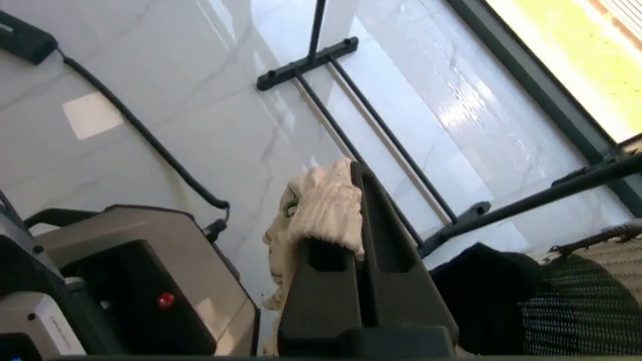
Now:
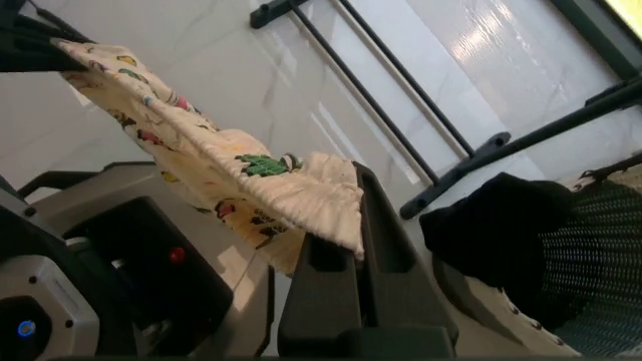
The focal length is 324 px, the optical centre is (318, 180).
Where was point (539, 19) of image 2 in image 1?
[515, 102]
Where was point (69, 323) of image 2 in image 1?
out of view
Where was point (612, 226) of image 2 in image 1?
[584, 298]
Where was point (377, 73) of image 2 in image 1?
[370, 138]
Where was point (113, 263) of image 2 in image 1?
[102, 303]
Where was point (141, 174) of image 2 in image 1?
[141, 218]
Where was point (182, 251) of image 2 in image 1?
[171, 297]
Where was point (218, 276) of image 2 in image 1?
[203, 325]
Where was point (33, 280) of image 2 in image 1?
[31, 317]
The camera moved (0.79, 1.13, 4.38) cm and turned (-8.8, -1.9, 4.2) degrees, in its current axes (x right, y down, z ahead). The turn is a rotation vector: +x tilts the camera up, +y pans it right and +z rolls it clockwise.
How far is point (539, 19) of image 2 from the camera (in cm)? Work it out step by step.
Same point in image 1: (515, 102)
Lens distortion: small
With the camera's turn undone = (515, 102) rotated by (8.8, 1.9, -4.2) degrees = (533, 28)
Disparity in y = 28 - 19 = 9 px, too small to triangulate
Depth by eye ≈ 97.7 cm
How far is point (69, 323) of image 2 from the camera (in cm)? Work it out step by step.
Same point in image 1: out of view, so can't triangulate
Depth by eye ≈ 33.1 cm
